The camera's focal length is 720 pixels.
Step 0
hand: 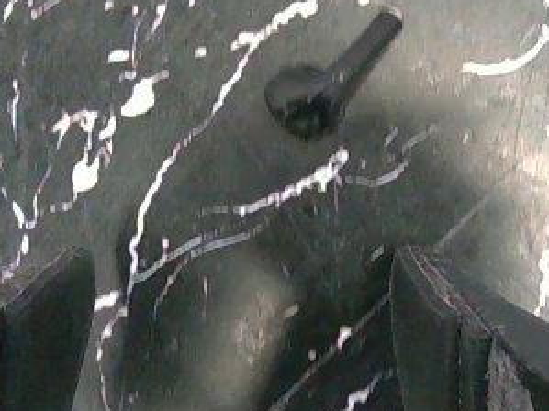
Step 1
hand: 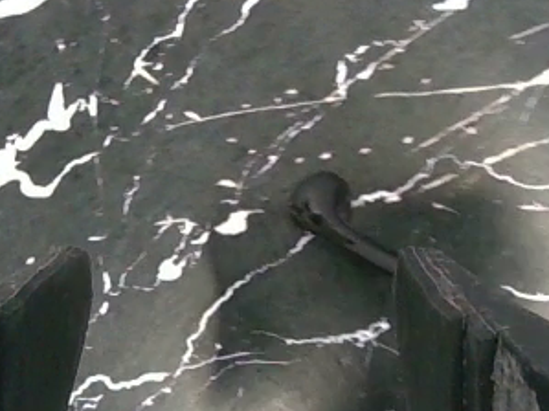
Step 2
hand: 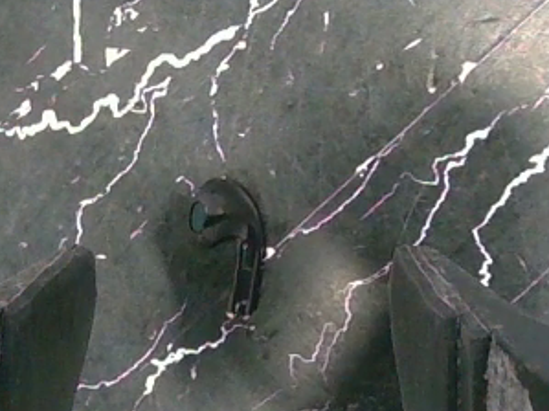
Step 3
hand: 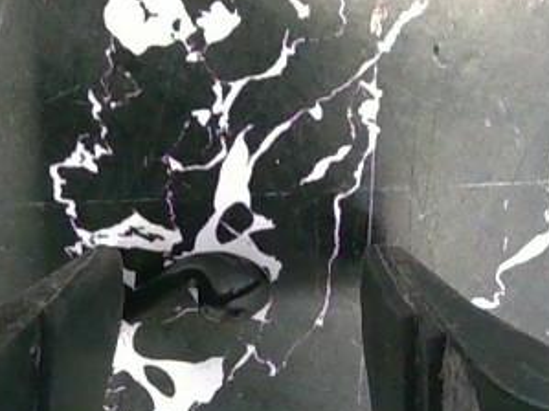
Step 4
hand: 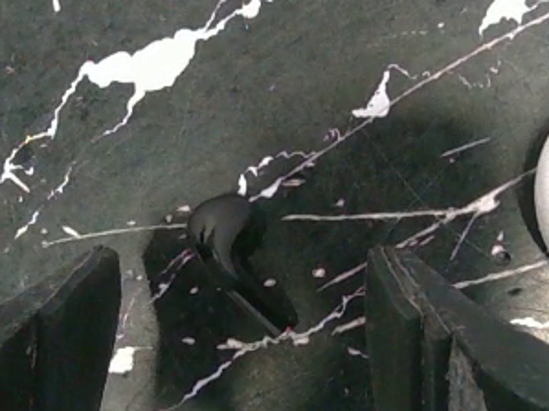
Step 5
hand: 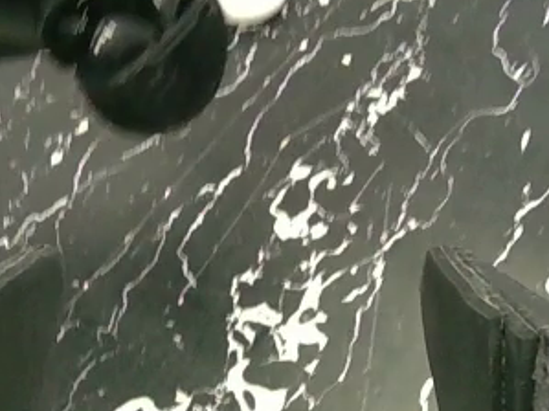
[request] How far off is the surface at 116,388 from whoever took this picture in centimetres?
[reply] 31.2
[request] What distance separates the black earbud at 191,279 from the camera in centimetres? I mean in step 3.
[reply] 15.6
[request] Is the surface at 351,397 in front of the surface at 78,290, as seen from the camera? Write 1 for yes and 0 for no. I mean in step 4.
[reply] 0
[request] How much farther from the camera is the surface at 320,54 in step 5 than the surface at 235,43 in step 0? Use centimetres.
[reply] 23.1
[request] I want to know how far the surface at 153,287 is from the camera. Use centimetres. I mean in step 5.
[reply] 33.4
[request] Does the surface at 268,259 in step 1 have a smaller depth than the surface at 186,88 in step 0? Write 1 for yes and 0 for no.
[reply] 0
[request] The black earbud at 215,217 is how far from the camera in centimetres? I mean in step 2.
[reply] 15.6
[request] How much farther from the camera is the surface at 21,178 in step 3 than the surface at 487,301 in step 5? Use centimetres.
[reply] 3.7
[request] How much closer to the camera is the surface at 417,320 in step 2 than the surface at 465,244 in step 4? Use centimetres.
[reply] 2.9
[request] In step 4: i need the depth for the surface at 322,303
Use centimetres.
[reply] 15.9
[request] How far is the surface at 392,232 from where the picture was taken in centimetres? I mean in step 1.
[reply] 18.6
